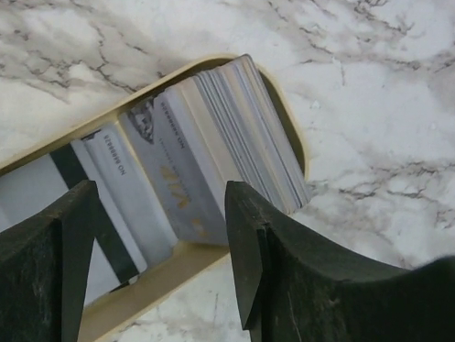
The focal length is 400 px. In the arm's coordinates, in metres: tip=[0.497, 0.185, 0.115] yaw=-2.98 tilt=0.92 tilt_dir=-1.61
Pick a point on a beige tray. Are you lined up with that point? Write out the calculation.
Beige tray: pixel (111, 313)
Where the gripper would land if lowered straight down: (131, 173)
Error right in the picture ≈ -0.013 m
Error up in the picture ≈ -0.074 m
Picture right, in the arm's axes = (cos(yaw), sin(yaw)) = (cos(-2.98), sin(-2.98)) = (-0.987, -0.161)
Picture up, in the arm's axes = (-sin(yaw), cos(yaw)) = (0.161, -0.987)
Move = error right · picture right + error up · picture up = -0.013 · (-0.987, -0.161) + (-0.074) · (0.161, -0.987) = (0.001, 0.075) m
New position = tip + move = (0.497, 0.185) + (0.001, 0.075) = (0.498, 0.260) m
Length of the move = √(0.001² + 0.075²) = 0.075 m
Lined up (within 0.02 m)? 0.075 ≥ 0.02, so no
